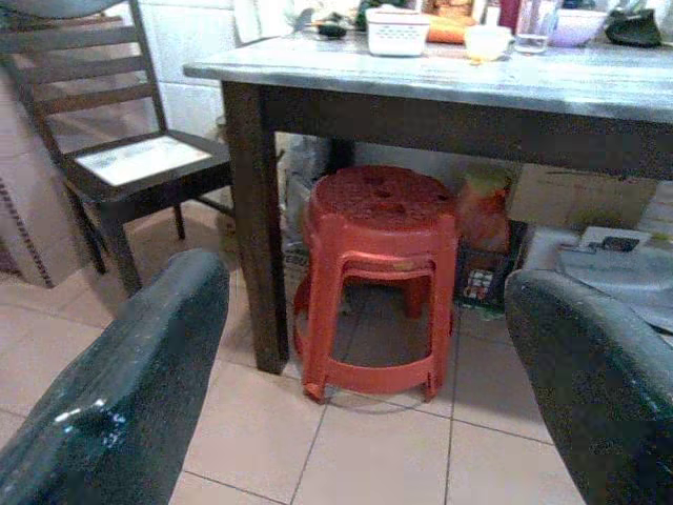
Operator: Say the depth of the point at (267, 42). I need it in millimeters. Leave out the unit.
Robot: 813
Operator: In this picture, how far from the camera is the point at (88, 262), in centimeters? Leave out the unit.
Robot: 136.2
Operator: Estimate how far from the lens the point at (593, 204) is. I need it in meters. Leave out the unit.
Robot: 1.036
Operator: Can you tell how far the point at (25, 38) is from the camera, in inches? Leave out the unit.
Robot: 39.3
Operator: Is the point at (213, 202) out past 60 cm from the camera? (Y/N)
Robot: Y
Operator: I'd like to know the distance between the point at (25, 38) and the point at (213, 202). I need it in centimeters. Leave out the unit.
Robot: 57.3
